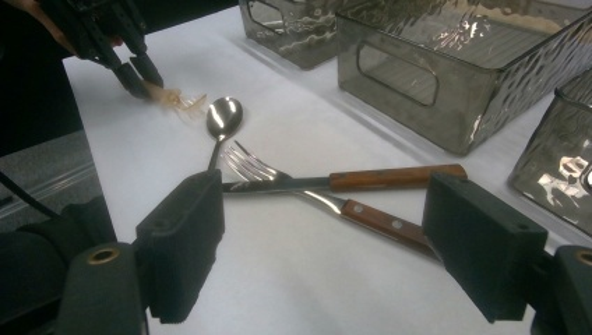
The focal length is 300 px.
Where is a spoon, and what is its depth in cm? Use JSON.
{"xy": [225, 110], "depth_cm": 29.7}
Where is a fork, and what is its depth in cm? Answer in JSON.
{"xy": [243, 162], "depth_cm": 26.0}
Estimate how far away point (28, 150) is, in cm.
131.6
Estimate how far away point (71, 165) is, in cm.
122.8
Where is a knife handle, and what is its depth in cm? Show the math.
Location: (408, 177)
Opposite edges: (329, 184), (464, 173)
Size in pixels = √((464 - 329)² + (184 - 173)²) = 135 px
Real size ≈ 9.6 cm
Distance = focal length · real size / size in pixels = 300 · 9.6 / 135 = 21.3 cm
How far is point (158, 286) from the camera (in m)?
0.07
